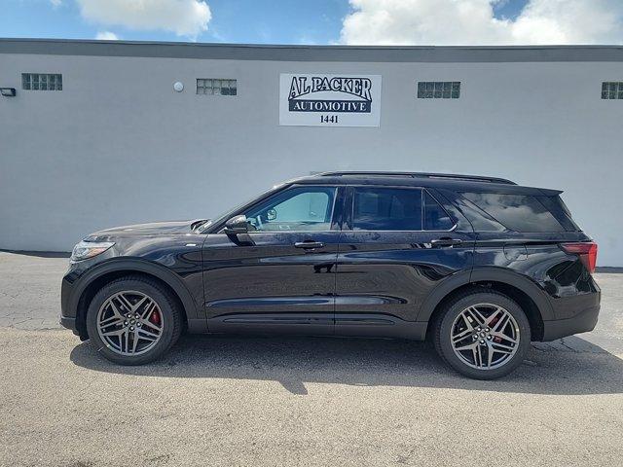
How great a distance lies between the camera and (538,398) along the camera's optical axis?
11.8 ft

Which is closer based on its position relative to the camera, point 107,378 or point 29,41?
point 107,378

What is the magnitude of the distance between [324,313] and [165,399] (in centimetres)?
146

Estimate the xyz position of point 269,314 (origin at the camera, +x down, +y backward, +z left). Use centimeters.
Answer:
(73, -401, 38)

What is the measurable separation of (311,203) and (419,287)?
1233mm

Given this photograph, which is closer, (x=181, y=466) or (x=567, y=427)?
(x=181, y=466)

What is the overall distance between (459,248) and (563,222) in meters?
1.00

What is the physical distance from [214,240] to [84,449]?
1.86 metres

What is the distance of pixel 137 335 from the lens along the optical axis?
406 cm

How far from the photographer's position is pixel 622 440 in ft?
9.82

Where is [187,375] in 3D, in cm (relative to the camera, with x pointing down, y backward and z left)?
(123, -388, 107)

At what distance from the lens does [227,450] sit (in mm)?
2783

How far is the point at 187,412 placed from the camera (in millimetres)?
3248

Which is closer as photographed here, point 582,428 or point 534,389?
point 582,428

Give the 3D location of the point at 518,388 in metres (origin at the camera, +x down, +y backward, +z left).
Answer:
(1.31, -3.78, -1.74)

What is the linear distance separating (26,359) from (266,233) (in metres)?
2.51

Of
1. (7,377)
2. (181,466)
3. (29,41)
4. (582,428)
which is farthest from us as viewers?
(29,41)

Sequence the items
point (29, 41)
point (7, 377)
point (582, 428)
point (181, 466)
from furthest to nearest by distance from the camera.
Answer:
point (29, 41) → point (7, 377) → point (582, 428) → point (181, 466)

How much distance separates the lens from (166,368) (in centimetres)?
402

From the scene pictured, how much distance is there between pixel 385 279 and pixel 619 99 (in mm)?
8340

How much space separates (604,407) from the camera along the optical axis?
3.47 m

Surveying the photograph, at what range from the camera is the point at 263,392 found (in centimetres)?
358

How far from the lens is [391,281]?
393 cm
